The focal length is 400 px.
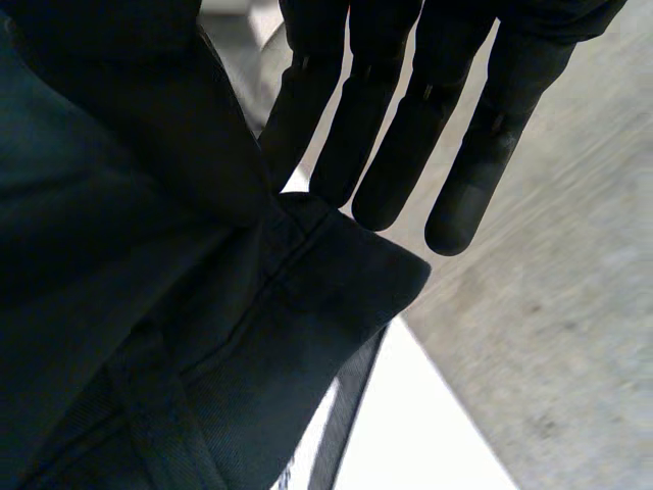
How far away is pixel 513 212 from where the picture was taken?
52.3cm

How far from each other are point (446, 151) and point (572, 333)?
28.8 cm

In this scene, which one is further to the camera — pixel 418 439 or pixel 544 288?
pixel 544 288

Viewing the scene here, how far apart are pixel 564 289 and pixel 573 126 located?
0.672 feet

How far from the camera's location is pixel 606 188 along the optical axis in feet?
1.550

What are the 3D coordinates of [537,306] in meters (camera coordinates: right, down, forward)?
(0.264, 0.080, 0.493)

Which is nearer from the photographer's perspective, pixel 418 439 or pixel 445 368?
pixel 418 439

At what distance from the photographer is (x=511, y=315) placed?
0.507 meters

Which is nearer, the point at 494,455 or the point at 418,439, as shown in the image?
the point at 418,439

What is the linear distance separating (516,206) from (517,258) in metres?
0.068

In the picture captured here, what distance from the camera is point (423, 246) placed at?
1.908 feet

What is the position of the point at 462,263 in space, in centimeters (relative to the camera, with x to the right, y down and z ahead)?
(19.1, 3.0, 54.8)

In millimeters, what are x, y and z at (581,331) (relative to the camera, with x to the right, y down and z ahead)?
(301, 105, 465)

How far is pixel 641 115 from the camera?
1.522 ft

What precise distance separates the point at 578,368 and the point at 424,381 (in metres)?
0.176

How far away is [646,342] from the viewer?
43.3 cm

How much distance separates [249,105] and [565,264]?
413mm

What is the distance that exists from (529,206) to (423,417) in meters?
0.295

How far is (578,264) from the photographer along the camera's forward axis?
1.563ft

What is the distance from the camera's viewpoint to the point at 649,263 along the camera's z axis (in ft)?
1.446

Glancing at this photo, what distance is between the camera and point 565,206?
492 mm
